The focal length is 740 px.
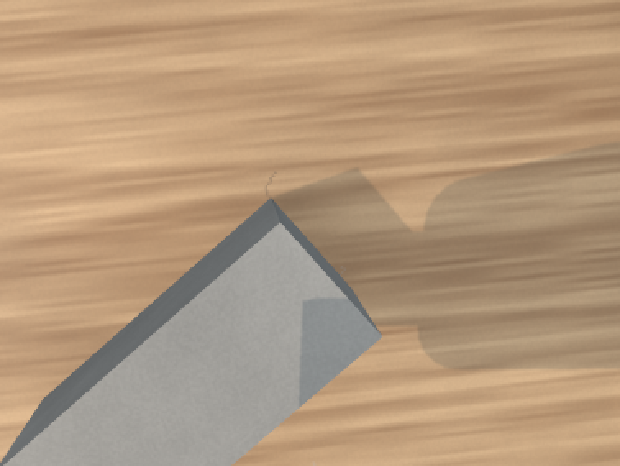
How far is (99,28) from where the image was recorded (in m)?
0.179

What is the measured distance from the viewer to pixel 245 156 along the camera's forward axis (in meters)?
0.188

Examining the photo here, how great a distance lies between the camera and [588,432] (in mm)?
209

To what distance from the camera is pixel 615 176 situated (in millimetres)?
198

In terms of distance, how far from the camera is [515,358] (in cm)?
20.4

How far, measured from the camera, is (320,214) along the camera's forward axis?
192mm

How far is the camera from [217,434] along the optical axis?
155mm

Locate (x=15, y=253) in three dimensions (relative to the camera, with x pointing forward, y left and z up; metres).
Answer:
(0.186, 0.075, -0.005)

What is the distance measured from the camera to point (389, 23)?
0.186 m

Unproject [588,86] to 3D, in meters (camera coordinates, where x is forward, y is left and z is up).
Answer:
(0.194, -0.071, 0.037)

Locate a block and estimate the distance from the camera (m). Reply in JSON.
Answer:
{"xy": [186, 389], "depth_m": 0.152}
